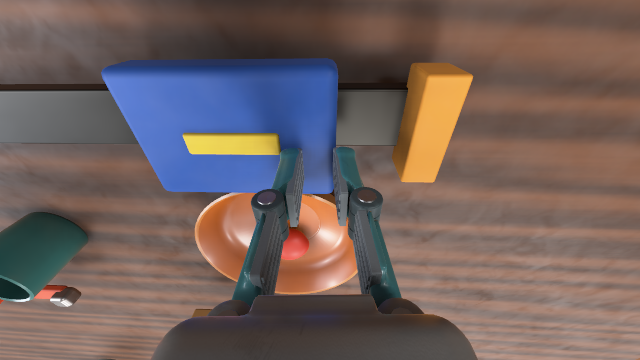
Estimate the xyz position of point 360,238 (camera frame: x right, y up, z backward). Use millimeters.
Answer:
(16, -23, -88)

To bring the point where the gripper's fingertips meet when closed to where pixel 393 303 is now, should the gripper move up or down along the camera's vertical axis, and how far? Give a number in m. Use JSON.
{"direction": "down", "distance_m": 0.037}

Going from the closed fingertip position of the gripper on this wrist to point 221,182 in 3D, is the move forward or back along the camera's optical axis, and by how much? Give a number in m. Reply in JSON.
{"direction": "forward", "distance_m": 0.026}

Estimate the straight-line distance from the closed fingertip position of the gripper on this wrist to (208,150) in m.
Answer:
0.072

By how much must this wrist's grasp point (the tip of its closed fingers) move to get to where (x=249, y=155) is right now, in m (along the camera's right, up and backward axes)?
(-0.045, 0.014, -0.011)

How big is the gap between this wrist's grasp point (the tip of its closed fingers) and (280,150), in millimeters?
30

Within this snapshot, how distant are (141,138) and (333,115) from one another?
12.2 centimetres

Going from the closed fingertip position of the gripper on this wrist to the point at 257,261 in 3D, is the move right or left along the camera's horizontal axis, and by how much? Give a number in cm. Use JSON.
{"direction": "left", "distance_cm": 2.0}

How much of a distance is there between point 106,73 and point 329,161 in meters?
0.131

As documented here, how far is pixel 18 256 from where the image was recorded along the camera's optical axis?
0.249 meters

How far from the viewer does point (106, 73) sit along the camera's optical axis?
12.1 centimetres

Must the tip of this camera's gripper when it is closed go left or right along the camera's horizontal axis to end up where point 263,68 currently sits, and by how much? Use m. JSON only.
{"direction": "left", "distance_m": 0.028}

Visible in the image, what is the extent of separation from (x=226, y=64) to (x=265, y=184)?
77 mm

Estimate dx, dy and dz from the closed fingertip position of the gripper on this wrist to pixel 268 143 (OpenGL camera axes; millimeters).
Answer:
(-30, 21, -3)

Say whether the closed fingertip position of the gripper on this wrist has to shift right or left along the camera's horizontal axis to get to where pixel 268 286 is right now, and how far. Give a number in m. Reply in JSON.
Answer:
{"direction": "left", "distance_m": 0.018}

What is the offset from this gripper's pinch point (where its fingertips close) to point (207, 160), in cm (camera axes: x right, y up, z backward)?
(-7.4, 1.1, -1.5)

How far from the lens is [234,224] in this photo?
26.9 cm

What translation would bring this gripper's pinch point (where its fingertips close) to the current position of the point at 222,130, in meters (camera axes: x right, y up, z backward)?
(-0.058, 0.028, -0.001)

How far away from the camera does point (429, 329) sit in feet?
0.160

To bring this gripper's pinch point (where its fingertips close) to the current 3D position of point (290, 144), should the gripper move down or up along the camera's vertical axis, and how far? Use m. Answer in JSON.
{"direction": "up", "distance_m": 0.020}
